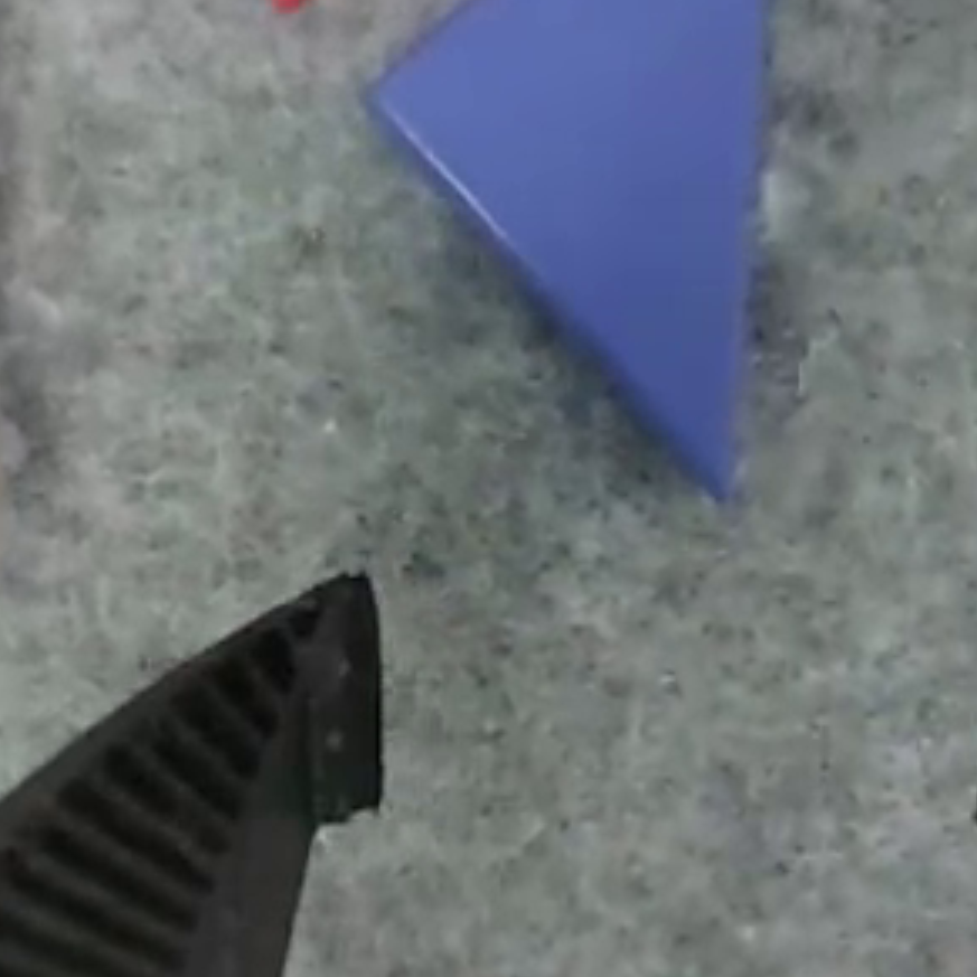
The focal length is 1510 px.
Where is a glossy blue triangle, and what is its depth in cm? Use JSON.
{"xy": [582, 105], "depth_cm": 13.1}
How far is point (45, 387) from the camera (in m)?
0.14
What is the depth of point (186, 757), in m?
0.10
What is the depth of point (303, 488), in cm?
13.9
